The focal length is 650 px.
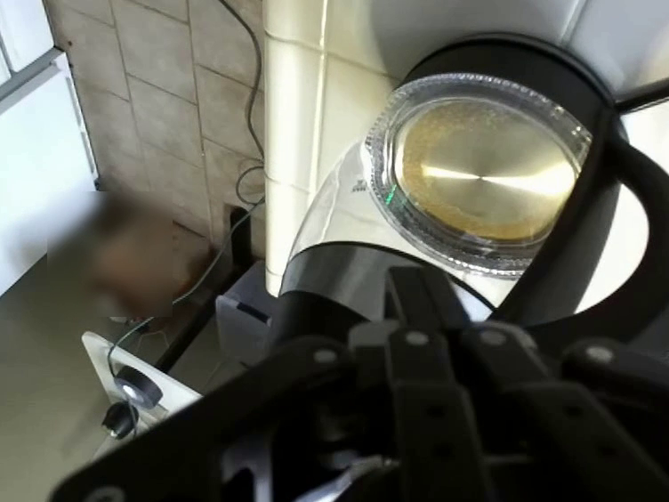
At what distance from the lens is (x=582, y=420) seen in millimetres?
97

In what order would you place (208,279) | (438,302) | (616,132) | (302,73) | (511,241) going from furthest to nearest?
(208,279)
(302,73)
(511,241)
(616,132)
(438,302)

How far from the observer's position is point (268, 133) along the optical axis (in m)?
0.571

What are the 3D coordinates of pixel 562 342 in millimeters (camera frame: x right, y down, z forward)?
(89, 36, 261)

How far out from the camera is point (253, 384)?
0.111 m

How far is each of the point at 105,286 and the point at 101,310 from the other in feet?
0.377

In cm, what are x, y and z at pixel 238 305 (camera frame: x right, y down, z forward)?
(-34.7, 19.7, 234.2)

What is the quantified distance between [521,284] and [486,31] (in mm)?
188

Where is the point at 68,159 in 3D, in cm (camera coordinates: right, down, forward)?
(-104.7, -36.0, 251.1)

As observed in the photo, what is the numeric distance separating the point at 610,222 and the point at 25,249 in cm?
255.4

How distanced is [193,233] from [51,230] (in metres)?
0.573

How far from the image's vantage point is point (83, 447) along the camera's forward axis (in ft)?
7.558

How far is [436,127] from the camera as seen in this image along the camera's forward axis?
40.7 cm

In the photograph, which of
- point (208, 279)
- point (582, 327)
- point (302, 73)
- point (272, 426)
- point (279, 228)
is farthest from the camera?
point (208, 279)

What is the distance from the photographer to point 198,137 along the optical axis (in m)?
2.242

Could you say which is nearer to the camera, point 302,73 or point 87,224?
point 302,73

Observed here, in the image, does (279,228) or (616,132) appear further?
(279,228)

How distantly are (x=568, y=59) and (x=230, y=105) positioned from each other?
1.759 m

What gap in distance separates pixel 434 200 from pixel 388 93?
92mm

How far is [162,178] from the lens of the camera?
8.338ft

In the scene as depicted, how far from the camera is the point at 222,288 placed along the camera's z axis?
2.581 m

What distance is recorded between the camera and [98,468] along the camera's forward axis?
0.090 metres

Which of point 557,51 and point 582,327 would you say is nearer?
point 582,327
